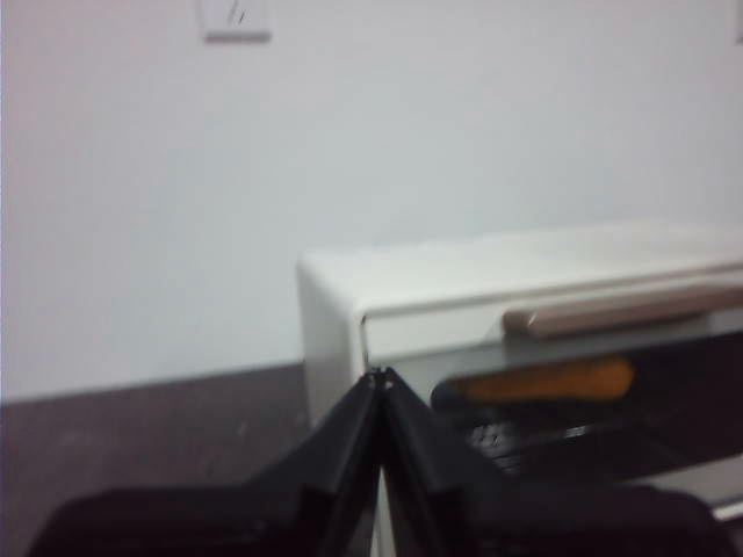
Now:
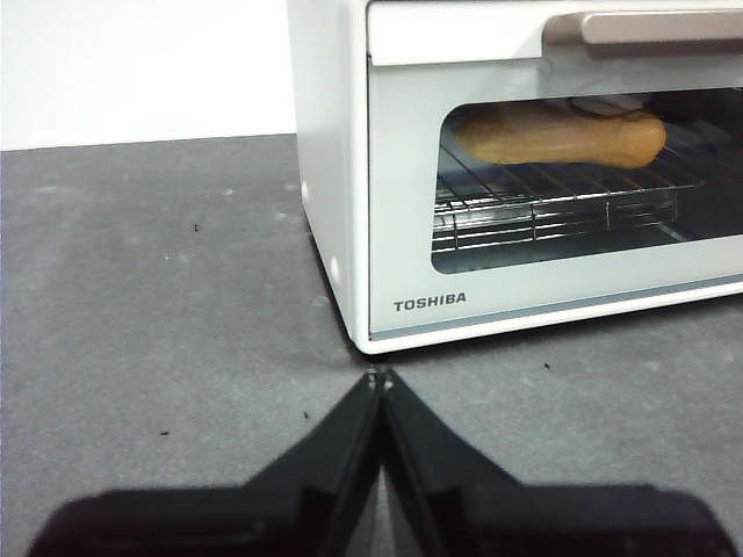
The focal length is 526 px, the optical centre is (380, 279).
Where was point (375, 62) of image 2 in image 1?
[372, 354]
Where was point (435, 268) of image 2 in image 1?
hidden
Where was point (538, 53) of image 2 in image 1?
[500, 339]
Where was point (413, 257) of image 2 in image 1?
hidden
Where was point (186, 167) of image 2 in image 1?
[202, 405]
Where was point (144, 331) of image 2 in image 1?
out of view
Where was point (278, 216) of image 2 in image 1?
hidden
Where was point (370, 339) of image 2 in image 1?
out of view
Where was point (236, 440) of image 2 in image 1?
out of view
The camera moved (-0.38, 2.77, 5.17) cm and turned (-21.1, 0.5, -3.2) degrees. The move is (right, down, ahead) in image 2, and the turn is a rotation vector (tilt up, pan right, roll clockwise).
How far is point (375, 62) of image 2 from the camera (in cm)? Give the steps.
Match in image 1: (372, 354)
Lens distortion: small
With the camera's turn undone = (372, 354) rotated by (21.1, -0.5, 3.2) degrees = (368, 157)
Disparity in y = 157 - 62 = 95 px
Pixels from centre = 157 - 279 = -122 px
Depth = (focal length * move down - pixels from centre * move ahead) / disparity = (526 * 2.77 - (-122) * 5.17) / 95 = (1457.02 - (-630.74)) / 95 = 2087.76 / 95 = 22.0 cm
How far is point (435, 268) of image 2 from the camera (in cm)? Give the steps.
Match in image 1: hidden, so can't triangulate
Depth by eye ~ 28.0 cm
